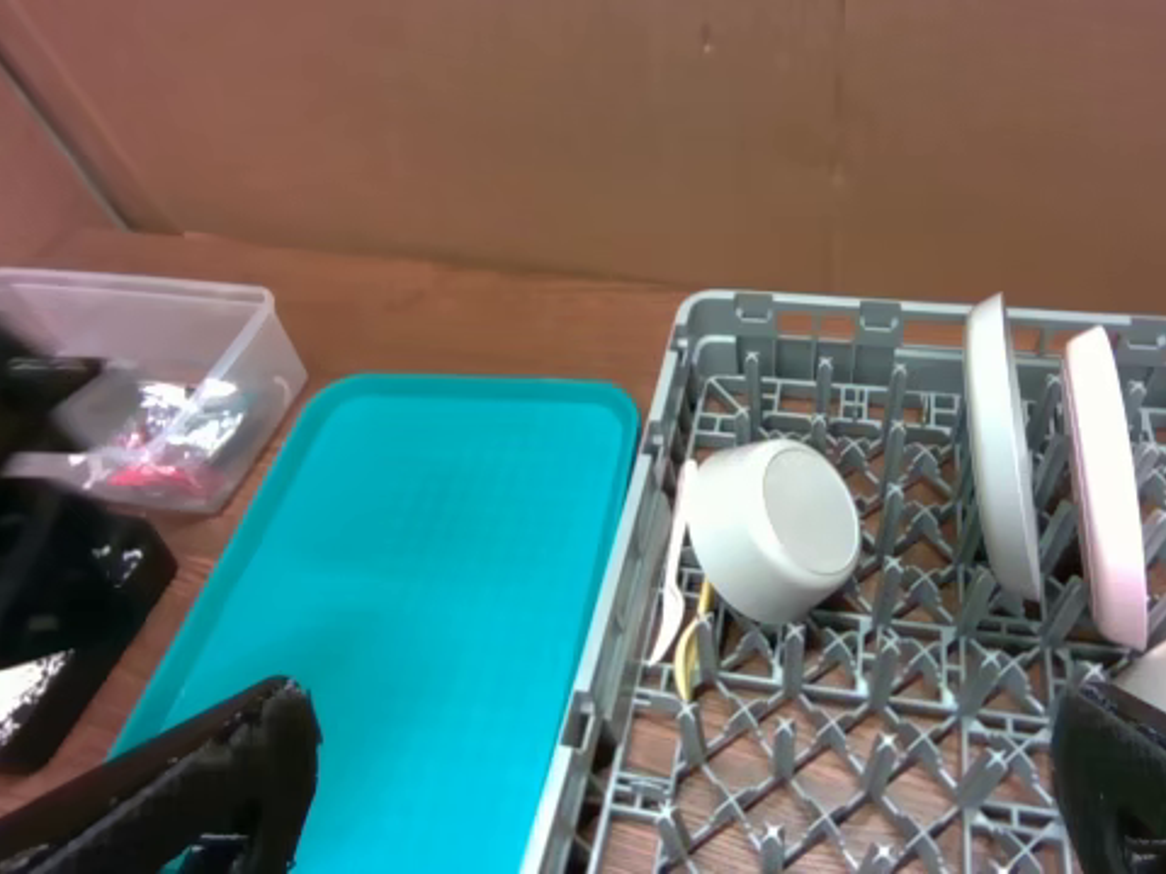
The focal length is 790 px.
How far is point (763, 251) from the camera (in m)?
0.709
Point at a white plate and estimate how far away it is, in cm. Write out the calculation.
Position in the image: (999, 447)
Edge pixels: (985, 301), (1014, 591)
Span in the image = √((1014 - 985)² + (591 - 301)²) = 291 px
Real span ≈ 15.7 cm
Depth = focal length · real span / span in the image = 790 · 15.7 / 291 = 42.6 cm
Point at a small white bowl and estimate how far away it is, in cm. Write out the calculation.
Position in the image: (773, 511)
Edge pixels: (753, 446), (796, 618)
Span in the image = √((796 - 753)² + (618 - 446)²) = 177 px
Real span ≈ 10.6 cm
Depth = focal length · real span / span in the image = 790 · 10.6 / 177 = 47.3 cm
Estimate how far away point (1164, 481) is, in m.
0.545
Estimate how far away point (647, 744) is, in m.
0.494
